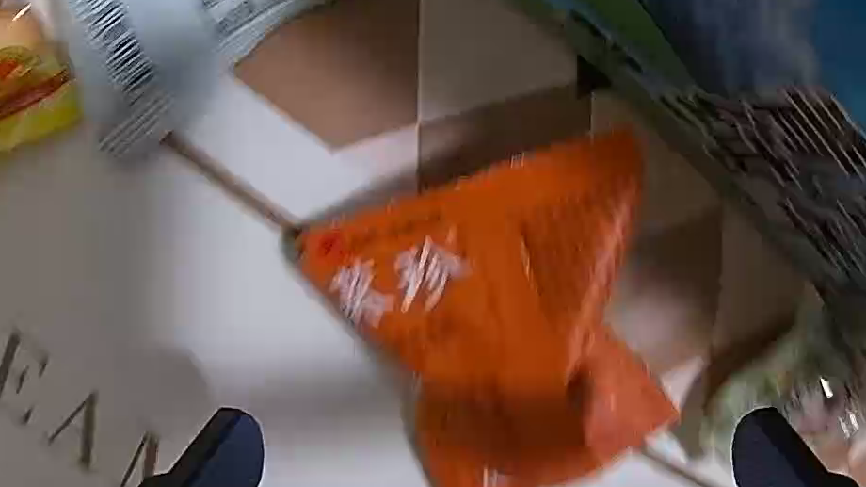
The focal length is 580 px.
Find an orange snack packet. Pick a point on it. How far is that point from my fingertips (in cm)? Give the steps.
Where the fingertips would meet: at (491, 386), depth ≈ 13.1 cm
Orange snack packet: at (488, 455), depth ≈ 16.2 cm
Ahead = object depth - fingertip depth = 16.2 - 13.1 = 3.1 cm
Right of the fingertips ≈ -0.1 cm
Down from the fingertips ≈ 3.0 cm
Total distance = sqrt(ahead^2 + right^2 + down^2) = sqrt(3.1^2 + (-0.1)^2 + 3.0^2) = 4.3 cm
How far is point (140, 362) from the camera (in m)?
0.142
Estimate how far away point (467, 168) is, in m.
0.159
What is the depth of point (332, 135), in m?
0.148
